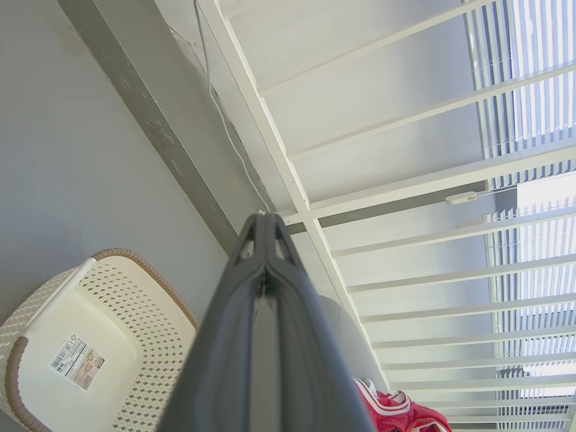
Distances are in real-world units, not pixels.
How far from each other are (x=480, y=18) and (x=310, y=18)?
41.9cm

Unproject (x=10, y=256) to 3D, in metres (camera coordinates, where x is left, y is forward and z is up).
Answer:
(0.394, 0.363, -0.059)

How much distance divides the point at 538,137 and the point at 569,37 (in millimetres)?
241

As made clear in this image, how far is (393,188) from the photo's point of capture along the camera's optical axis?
85.1 centimetres

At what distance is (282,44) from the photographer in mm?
846

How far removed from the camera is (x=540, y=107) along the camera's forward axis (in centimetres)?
77.6

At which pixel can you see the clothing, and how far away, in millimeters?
(392,407), 588 millimeters

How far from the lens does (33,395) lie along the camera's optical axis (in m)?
0.35

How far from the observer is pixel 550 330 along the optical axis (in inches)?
47.64

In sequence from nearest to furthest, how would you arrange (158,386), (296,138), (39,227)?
(39,227)
(158,386)
(296,138)

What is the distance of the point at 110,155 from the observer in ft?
1.85

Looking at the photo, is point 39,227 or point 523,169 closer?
point 39,227

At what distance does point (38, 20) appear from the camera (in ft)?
1.52

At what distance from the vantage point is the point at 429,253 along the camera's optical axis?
1161 millimetres

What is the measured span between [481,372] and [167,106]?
172.9 centimetres

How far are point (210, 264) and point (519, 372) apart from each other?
60.76 inches

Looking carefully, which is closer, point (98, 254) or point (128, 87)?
point (98, 254)

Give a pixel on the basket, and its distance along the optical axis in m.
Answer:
(133, 288), 0.456 m

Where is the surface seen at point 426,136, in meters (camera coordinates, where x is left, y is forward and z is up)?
(-0.441, 0.971, 0.257)
